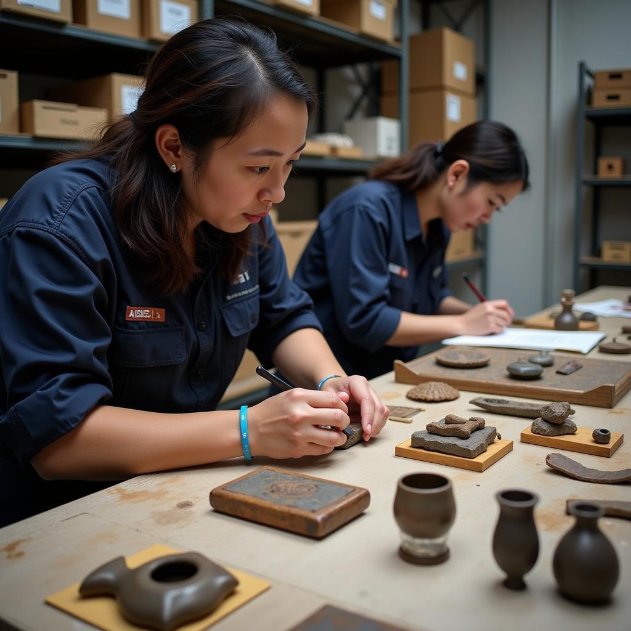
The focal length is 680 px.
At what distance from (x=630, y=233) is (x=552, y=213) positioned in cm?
54

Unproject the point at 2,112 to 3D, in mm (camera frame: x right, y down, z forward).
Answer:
(-944, -613, 2039)

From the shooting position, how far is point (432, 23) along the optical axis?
5090mm

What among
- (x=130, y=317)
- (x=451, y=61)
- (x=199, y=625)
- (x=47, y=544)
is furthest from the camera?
(x=451, y=61)

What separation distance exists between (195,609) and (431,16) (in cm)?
519

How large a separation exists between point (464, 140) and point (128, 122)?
1.19 meters

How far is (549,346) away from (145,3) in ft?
5.86

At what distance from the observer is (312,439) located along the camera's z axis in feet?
3.49

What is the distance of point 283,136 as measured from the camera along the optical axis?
3.81ft

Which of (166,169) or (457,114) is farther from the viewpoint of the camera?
(457,114)

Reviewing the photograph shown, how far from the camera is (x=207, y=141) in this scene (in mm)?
1148

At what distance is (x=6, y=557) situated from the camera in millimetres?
806

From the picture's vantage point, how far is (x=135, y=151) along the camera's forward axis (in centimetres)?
123

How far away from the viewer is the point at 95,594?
718mm

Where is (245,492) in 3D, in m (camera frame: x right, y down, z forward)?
(-0.09, 0.24, 0.91)

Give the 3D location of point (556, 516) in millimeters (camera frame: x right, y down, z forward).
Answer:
(314, 262, 880)

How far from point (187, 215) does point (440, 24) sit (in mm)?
4469

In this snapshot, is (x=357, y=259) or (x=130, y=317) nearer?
(x=130, y=317)

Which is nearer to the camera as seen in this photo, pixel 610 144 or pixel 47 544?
pixel 47 544

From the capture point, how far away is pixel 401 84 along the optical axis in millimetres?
3844

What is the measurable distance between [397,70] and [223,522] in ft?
12.3

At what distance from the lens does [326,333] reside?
2160 mm

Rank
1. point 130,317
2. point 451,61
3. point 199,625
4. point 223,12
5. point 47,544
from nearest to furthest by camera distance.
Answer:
point 199,625 → point 47,544 → point 130,317 → point 223,12 → point 451,61
